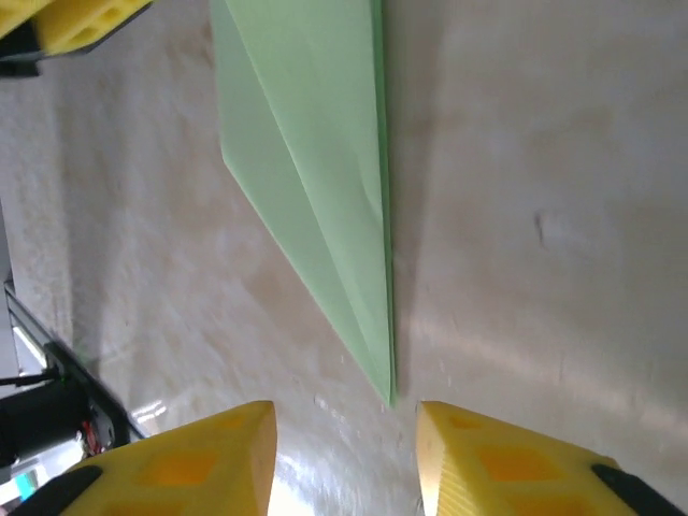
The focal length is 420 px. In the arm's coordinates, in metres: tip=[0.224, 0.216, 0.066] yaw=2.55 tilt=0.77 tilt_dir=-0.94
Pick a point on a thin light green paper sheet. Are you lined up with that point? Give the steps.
Thin light green paper sheet: at (299, 61)
Spot straight below the gripper: (468, 344)
Gap right in the image ≈ -0.074 m
Gap up in the image ≈ 0.096 m
Image right, in the arm's axes = (cos(yaw), sin(yaw)) = (cos(2.55), sin(2.55)) = (-0.830, 0.558)
Image up, in the arm's axes = (-sin(yaw), cos(yaw)) = (-0.558, -0.830)
Move = gap right · image right + gap up · image up = -0.074 · (-0.830, 0.558) + 0.096 · (-0.558, -0.830) = (0.008, -0.121) m
New position = tip + move = (0.224, 0.216) + (0.008, -0.121) = (0.232, 0.095) m
Length of the move = √(0.008² + (-0.121)²) = 0.121 m
Lined up (within 0.02 m)? 0.121 ≥ 0.02, so no
